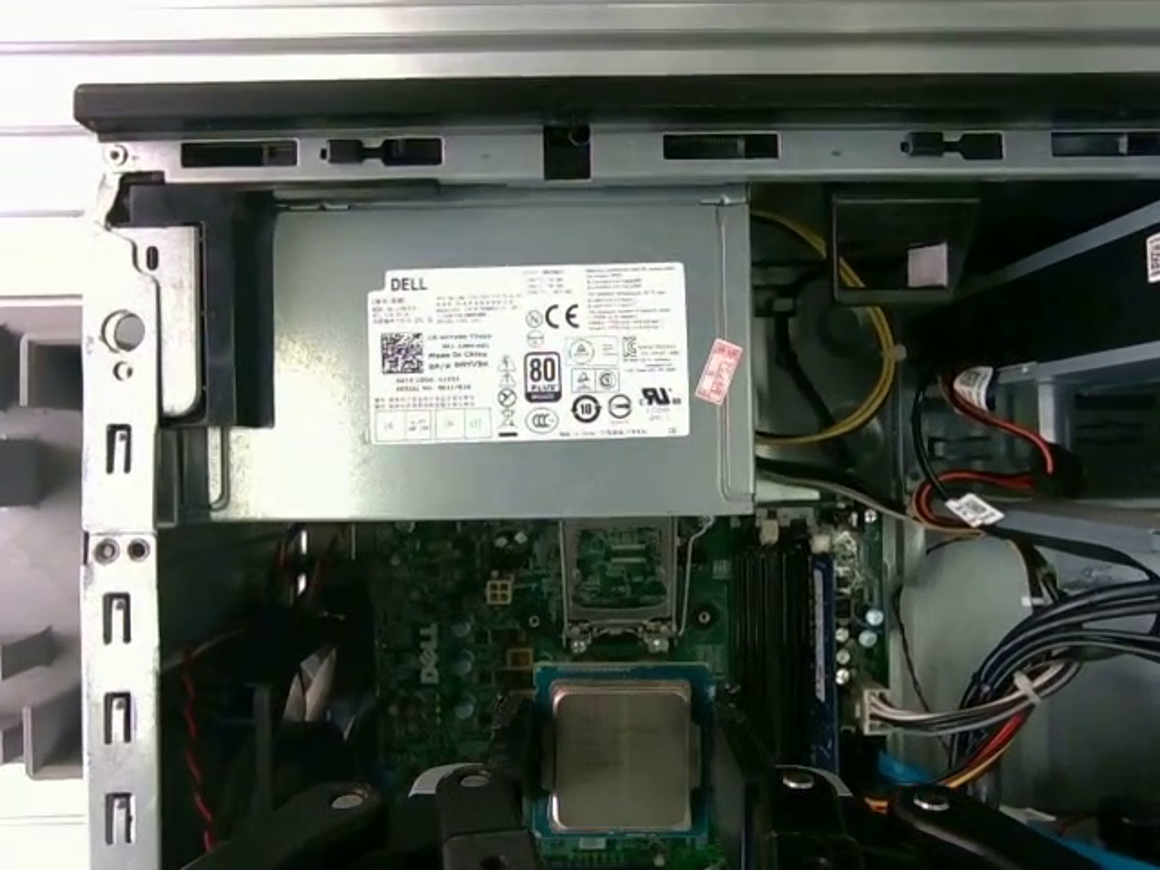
Operator: How broad is the silver power supply, in centimeters?
Robot: About 7.8 cm
Operator: please estimate depth for the cpu
(Unit: centimeters)
Robot: About 15.1 cm
Operator: What is the length of the silver power supply at its widest or tallest, whichever is longer, in centimeters?
Robot: About 11.5 cm
Operator: Could you figure out which of the green motherboard and the silver power supply is farther away?
Robot: The green motherboard
